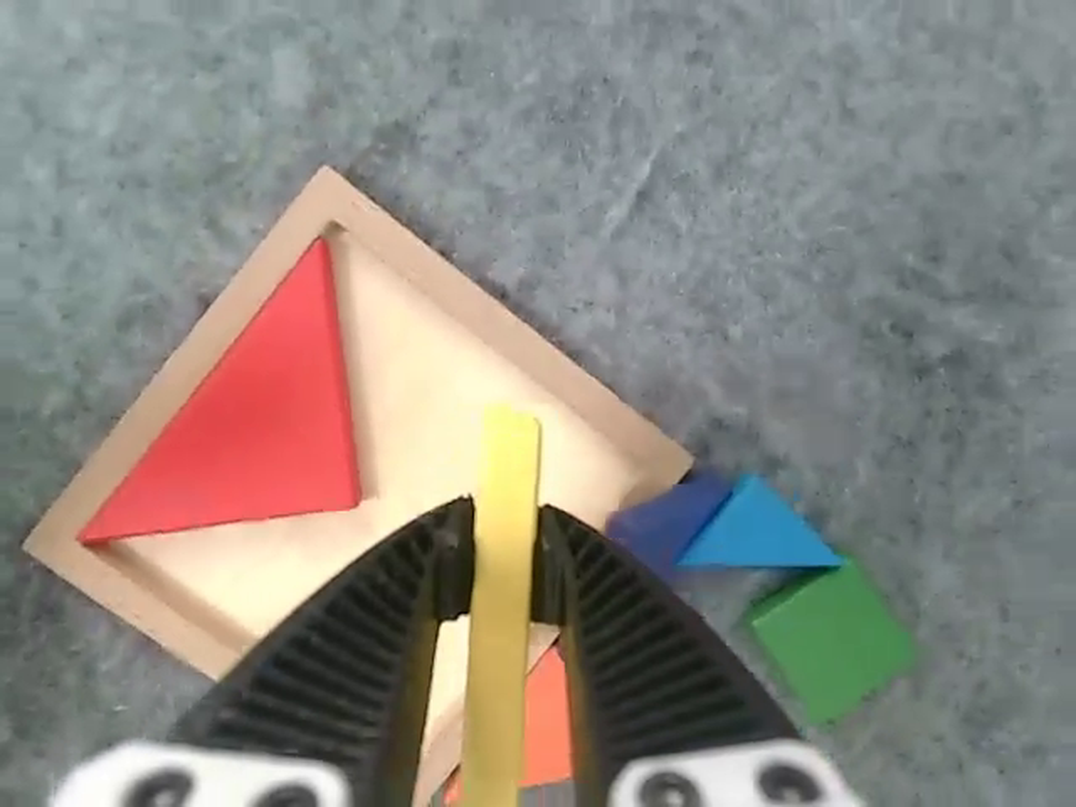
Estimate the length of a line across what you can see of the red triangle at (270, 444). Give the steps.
True size ≈ 4.9 cm
Edges: (198, 387), (350, 508)
Size in pixels = √((350 - 198)² + (508 - 387)²) = 194 px
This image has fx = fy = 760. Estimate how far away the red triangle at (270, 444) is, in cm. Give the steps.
Distance = focal length × true size / size in pixels = 760 × 4.9 / 194 = 19.2 cm
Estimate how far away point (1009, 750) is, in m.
0.224
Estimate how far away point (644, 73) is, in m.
0.209
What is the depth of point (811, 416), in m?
0.216
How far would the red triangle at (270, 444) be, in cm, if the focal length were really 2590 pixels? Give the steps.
Distance = focal length × true size / size in pixels = 2590 × 4.9 / 194 = 65.4 cm
